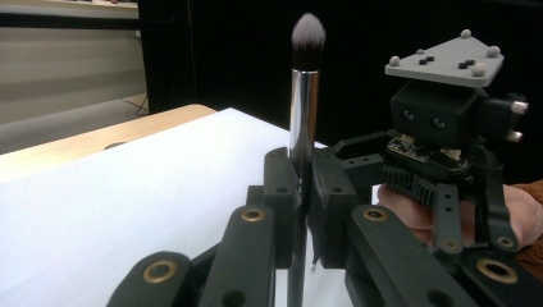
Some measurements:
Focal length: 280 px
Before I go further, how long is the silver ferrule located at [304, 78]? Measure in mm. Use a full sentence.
End to end, the silver ferrule located at [304, 78] spans about 36 millimetres.
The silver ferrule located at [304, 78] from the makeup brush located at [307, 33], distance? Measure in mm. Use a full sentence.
The actual distance between the silver ferrule located at [304, 78] and the makeup brush located at [307, 33] is close to 12 millimetres.
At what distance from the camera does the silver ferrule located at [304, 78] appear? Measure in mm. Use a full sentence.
The camera sees the silver ferrule located at [304, 78] at a depth of 80 millimetres.
